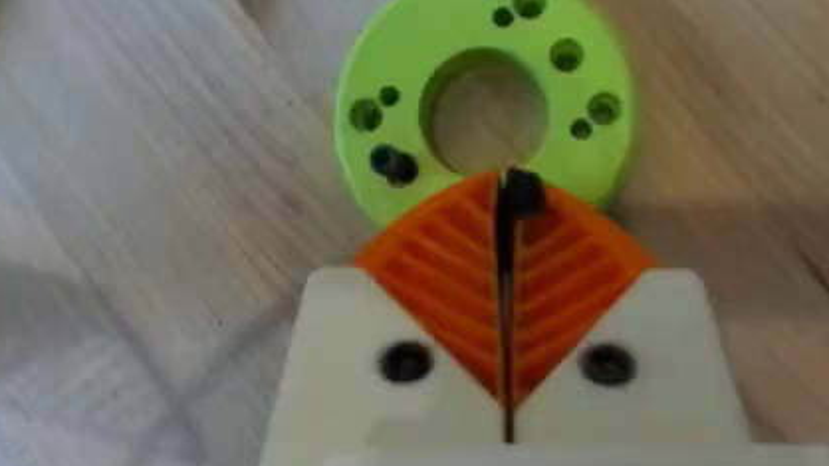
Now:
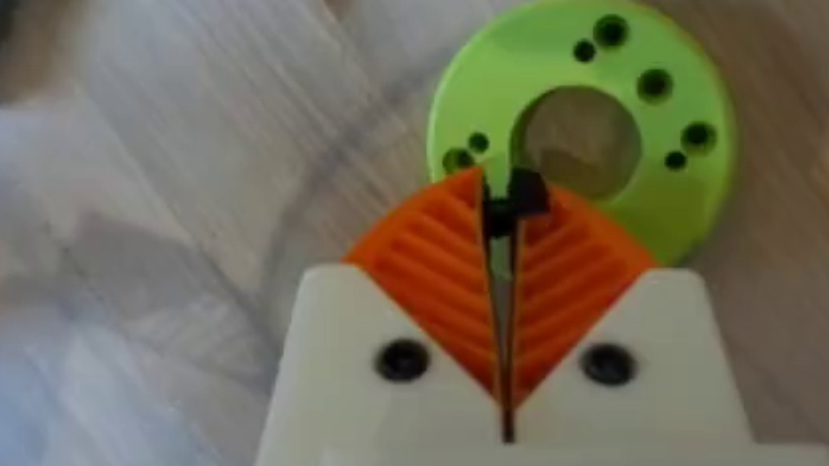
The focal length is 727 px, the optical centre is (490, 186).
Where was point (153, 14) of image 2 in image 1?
[63, 35]
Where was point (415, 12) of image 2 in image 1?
[336, 22]
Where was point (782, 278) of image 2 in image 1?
[713, 258]
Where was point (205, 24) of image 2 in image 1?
[118, 42]
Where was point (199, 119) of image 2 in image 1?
[103, 137]
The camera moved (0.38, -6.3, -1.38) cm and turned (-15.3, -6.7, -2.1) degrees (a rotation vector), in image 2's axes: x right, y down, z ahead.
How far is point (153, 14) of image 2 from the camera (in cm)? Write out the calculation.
Same point in image 1: (63, 35)
Lens distortion: small
With the camera's turn undone = (63, 35) rotated by (15.3, 6.7, 2.1) degrees = (145, -183)
Disparity in y = -183 - 14 = -197 px
Pixels from centre = -183 - 186 = -369 px
Depth = (focal length · move down - pixels from centre · move ahead) / disparity = (727 · (-6.3) - (-369) · (-1.38)) / (-197) = (-4580.1 - 509.22) / (-197) = -5089.32 / (-197) = 25.8 cm
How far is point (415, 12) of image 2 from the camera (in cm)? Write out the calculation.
Same point in image 1: (336, 22)
Lens distortion: small
With the camera's turn undone = (336, 22) rotated by (15.3, 6.7, 2.1) degrees = (423, -200)
Disparity in y = -200 - 12 = -212 px
Pixels from centre = -200 - 186 = -386 px
Depth = (focal length · move down - pixels from centre · move ahead) / disparity = (727 · (-6.3) - (-386) · (-1.38)) / (-212) = (-4580.1 - 532.68) / (-212) = -5112.78 / (-212) = 24.1 cm
